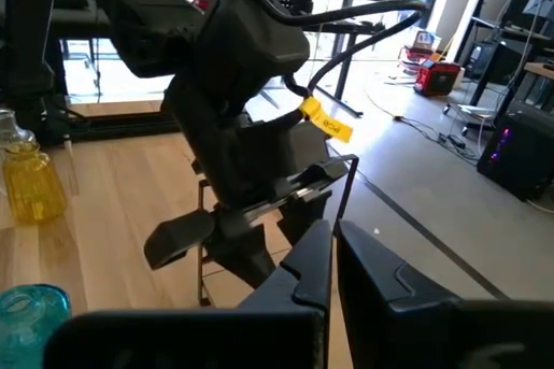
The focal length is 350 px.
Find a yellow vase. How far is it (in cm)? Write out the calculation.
Position in the image: (37, 196)
Endpoints: (18, 143), (44, 220)
Size in the image = √((44 - 18)² + (220 - 143)²) = 81 px
Actual size ≈ 11.1 cm
Distance from the camera = focal length · actual size / size in the image = 350 · 11.1 / 81 = 48.0 cm
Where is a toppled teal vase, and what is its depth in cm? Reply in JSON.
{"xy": [15, 324], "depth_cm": 28.5}
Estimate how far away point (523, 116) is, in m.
2.552
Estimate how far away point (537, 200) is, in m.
2.569
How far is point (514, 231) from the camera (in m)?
2.188
